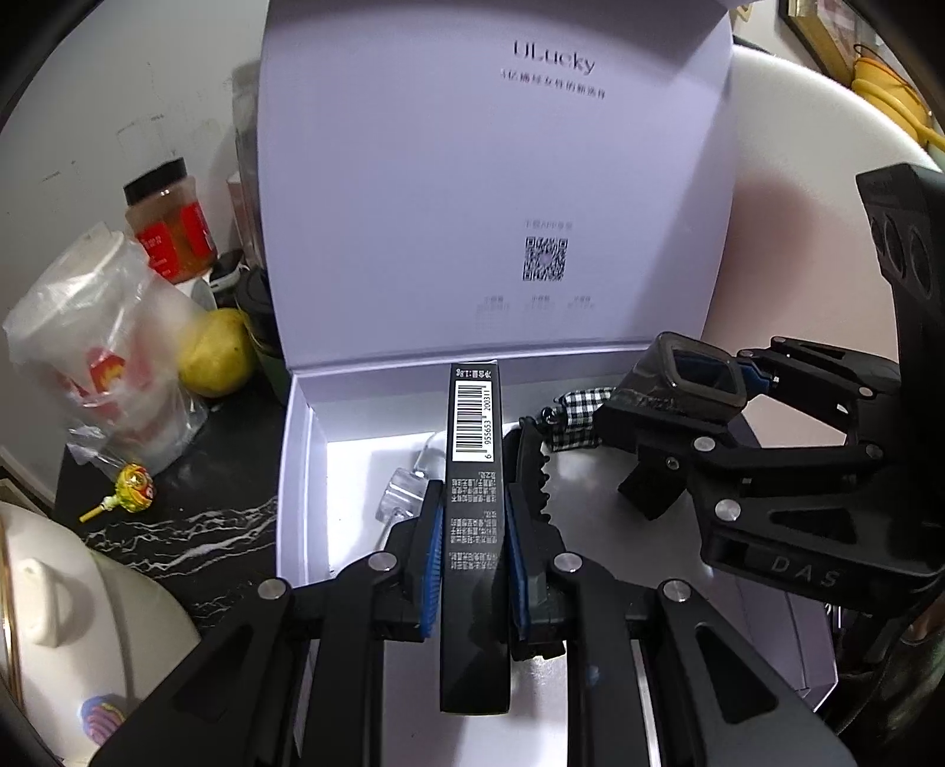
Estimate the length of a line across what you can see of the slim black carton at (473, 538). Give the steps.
Physical span: about 1.7 cm
Edge pixels: (443, 538), (504, 538)
Span in pixels = 504 - 443 = 61 px
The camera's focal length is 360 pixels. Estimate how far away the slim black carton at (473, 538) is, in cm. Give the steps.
Distance = focal length * physical span / span in pixels = 360 * 1.7 / 61 = 10.0 cm
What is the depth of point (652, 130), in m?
0.11
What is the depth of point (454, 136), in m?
0.11
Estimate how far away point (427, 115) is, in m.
0.10
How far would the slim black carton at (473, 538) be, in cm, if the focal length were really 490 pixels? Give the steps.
Distance = focal length * physical span / span in pixels = 490 * 1.7 / 61 = 13.7 cm
